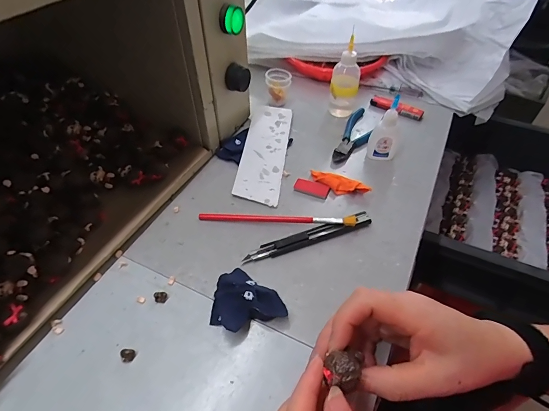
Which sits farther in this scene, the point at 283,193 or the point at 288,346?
the point at 283,193

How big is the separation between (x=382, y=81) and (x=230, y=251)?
407 mm

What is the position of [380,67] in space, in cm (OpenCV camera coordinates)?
(18.2, -23.5, 58.3)

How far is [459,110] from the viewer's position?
1.716 ft

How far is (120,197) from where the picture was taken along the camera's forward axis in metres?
0.37

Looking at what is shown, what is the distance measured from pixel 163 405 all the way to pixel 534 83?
6.600 feet

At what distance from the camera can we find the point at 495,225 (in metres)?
0.65

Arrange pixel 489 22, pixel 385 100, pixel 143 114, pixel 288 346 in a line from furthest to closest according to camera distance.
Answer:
pixel 489 22 → pixel 385 100 → pixel 143 114 → pixel 288 346

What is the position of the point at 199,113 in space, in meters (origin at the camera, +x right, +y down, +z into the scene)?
(-0.087, -0.107, 0.398)

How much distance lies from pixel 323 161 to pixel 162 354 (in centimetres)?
29.2

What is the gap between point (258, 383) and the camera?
259mm

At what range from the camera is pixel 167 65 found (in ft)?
1.24

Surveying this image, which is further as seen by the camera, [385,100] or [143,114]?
[385,100]

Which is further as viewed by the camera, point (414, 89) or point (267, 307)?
point (414, 89)

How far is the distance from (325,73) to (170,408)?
507mm

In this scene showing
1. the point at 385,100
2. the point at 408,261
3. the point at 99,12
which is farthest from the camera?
the point at 385,100

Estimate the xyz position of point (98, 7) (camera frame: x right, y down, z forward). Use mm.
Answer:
(-189, -212, 372)

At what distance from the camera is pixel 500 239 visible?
2.046ft

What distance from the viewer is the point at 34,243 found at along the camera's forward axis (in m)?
0.31

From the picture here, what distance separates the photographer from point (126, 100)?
1.464 ft

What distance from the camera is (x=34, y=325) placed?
0.27m

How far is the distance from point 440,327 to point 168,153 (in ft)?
1.08

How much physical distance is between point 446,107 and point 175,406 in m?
0.54
